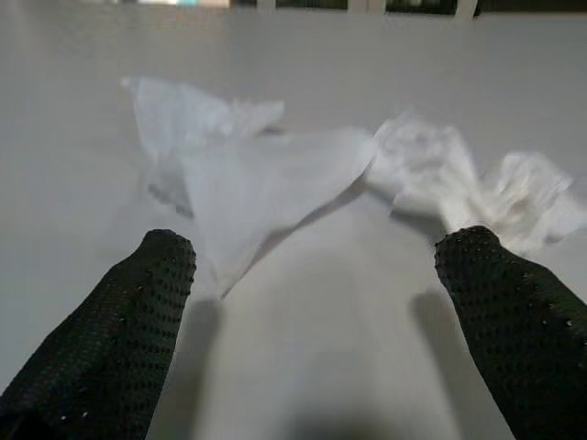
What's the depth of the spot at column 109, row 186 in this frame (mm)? 165 millimeters.
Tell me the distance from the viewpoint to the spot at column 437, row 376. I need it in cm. 9.9 centimeters.
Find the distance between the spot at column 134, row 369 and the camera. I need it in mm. 68 millimeters.
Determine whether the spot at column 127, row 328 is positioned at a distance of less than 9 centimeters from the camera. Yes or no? Yes.
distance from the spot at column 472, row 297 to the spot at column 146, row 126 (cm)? 16.9 centimeters.
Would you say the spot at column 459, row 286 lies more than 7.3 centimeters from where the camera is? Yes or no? Yes.
